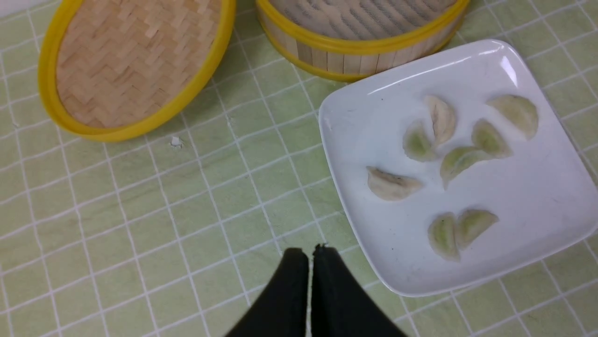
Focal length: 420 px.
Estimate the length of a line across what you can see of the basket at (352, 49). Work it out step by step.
Actual span ≈ 20.3 cm
Edges: (269, 40), (449, 40)
Span in the image = 449 - 269 = 180 px
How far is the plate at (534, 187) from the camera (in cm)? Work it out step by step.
Actual span ≈ 23.8 cm
Edges: (345, 210), (561, 126)
Span in the image = sqrt((561 - 345)^2 + (210 - 126)^2) = 232 px
Depth = focal length * actual span / span in the image = 420 * 23.8 / 232 = 43.1 cm
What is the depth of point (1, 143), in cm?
49.9
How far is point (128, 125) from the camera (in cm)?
42.9
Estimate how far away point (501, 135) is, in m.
0.449
